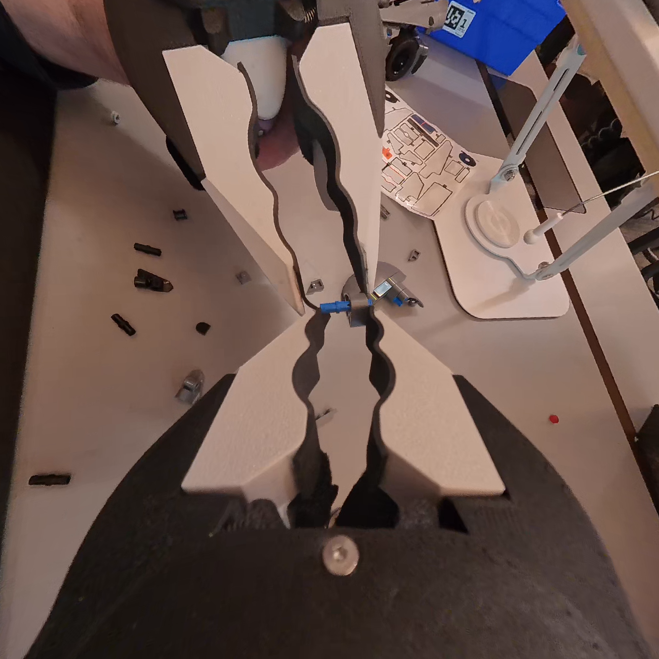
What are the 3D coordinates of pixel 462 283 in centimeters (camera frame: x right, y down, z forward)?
(13.8, -4.6, 31.3)

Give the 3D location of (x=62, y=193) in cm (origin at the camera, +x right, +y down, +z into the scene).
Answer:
(-18.5, -9.4, 23.0)

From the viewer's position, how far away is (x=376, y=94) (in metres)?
0.129

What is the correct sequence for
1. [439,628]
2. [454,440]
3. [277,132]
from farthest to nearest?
1. [277,132]
2. [454,440]
3. [439,628]

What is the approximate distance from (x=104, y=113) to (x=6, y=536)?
294 mm

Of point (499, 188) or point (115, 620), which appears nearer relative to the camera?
point (115, 620)

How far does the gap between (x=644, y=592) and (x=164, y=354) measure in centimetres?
44.8

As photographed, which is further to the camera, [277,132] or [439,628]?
[277,132]

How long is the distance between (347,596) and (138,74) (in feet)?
0.516

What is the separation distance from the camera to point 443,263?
1.047 feet

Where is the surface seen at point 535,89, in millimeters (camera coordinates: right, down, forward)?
(356, -408, 530)

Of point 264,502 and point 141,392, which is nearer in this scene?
point 264,502

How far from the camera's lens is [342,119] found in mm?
128

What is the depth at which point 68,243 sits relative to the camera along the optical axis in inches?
8.61

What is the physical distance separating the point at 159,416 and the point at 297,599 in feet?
0.605

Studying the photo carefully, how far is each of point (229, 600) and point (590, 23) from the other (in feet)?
1.237

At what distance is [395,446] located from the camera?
0.229 feet

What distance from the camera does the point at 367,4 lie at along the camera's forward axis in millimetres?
124

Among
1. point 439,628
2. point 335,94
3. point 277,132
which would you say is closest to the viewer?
point 439,628

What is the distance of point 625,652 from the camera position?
0.039 m

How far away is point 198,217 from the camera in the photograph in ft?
0.836

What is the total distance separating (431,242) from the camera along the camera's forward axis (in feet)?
1.065

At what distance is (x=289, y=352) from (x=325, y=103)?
0.100 m
